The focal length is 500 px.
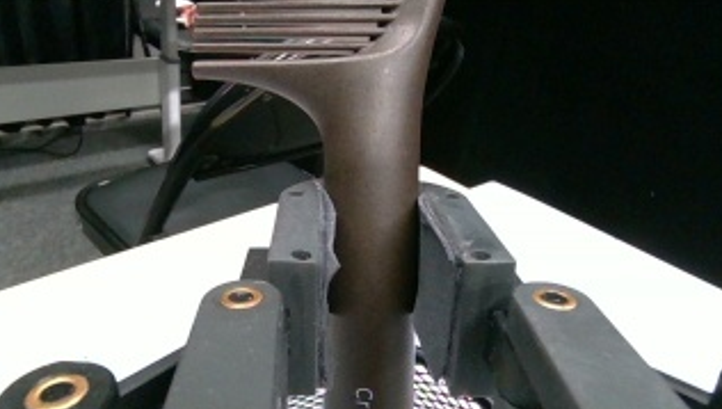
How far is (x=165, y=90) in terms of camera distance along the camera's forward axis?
152.5 cm

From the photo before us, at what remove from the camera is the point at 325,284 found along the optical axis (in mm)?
83

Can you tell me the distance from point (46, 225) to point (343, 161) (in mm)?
1537

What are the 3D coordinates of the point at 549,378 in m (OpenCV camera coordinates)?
(0.023, 0.022, 0.062)

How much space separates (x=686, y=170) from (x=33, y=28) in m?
1.816

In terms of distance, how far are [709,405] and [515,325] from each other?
0.026 m

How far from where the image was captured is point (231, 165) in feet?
1.770

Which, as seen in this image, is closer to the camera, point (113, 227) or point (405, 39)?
point (405, 39)

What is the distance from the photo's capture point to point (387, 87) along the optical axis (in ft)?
0.307

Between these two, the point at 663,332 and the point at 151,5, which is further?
the point at 151,5

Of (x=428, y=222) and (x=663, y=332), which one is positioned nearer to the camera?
(x=428, y=222)

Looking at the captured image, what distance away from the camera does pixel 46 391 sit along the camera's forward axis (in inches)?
2.28

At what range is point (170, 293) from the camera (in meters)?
0.315

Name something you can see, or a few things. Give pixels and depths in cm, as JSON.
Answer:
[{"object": "slotted spatula", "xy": [368, 179], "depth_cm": 9.5}]

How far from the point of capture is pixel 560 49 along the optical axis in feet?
3.531

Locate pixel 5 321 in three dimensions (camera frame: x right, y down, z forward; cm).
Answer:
(-20.6, 6.7, 27.3)

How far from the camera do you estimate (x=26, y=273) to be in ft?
3.855

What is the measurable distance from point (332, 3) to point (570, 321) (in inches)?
2.80
